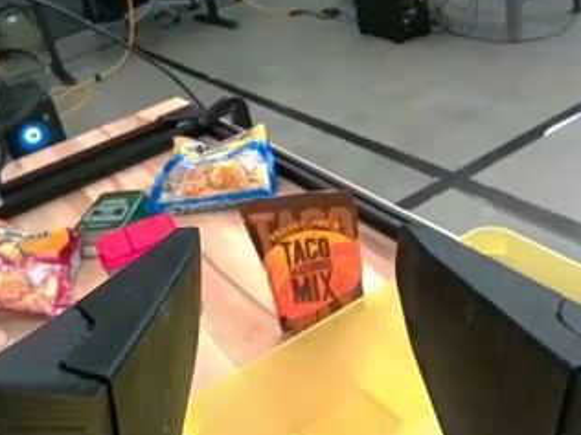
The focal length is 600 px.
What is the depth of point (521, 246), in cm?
39.9
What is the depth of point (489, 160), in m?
2.258
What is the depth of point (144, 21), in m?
5.206
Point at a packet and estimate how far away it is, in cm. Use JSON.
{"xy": [300, 224], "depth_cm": 41.2}
